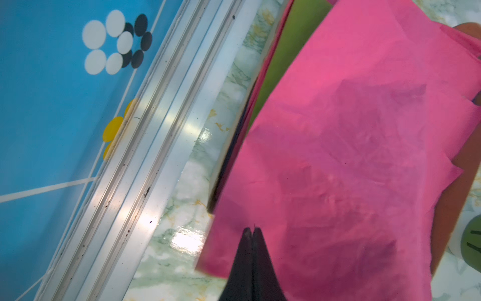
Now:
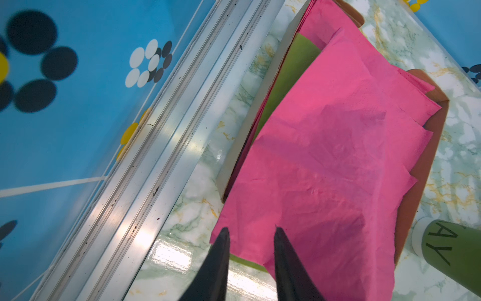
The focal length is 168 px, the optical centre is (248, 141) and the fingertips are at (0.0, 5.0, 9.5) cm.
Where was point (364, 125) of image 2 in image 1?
[397, 104]
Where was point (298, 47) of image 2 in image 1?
[304, 5]
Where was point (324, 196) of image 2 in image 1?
[344, 206]
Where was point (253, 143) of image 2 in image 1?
[247, 136]
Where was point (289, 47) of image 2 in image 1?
[291, 5]
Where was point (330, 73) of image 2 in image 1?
[348, 34]
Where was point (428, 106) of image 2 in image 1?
[480, 74]
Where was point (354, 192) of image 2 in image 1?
[387, 201]
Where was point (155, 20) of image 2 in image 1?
out of view
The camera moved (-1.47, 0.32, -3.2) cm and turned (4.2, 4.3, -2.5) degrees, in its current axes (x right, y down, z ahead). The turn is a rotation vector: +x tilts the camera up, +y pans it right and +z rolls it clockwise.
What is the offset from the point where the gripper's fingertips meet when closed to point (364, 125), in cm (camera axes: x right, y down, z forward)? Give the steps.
Match in image 1: (397, 104)
Lens distortion: small
Without the rotation = (397, 104) rotated by (-4.2, -4.3, 2.5) degrees = (375, 124)
Disparity in x = 375 - 364 = 11 px
Pixels from centre = 375 - 248 = 127 px
Depth = (focal length × move right - pixels from centre × move ahead) / disparity = (168 × (-1.47) - 127 × (-3.2)) / 11 = (-246.96 - (-406.4)) / 11 = 159.44 / 11 = 14.5 cm
Right of the camera ≈ 10.0 cm
Down from the camera ≈ -1.2 cm
From the fingertips = (right, down, depth) - fingertips = (10.0, -1.2, 14.5) - (0.0, 5.0, 9.5) = (10.0, -6.2, 5.0) cm
If I closed now, would that point be between the fingertips? no
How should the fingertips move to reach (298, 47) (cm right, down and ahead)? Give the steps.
Match in image 1: (304, 5)
Lens distortion: small
Without the rotation = (304, 5) rotated by (-4.2, -4.3, 2.5) degrees = (293, 29)
Disparity in y = 29 - 47 = -18 px
Pixels from centre = 29 - 141 = -112 px
Depth = (focal length × move down - pixels from centre × move ahead) / disparity = (168 × 0.32 - (-112) × (-3.2)) / (-18) = (53.76 - 358.4) / (-18) = -304.64 / (-18) = 16.9 cm
Right of the camera ≈ 5.0 cm
Down from the camera ≈ -8.8 cm
From the fingertips = (right, down, depth) - fingertips = (5.0, -8.8, 16.9) - (0.0, 5.0, 9.5) = (5.0, -13.8, 7.4) cm
If I closed now, would that point be between the fingertips? no
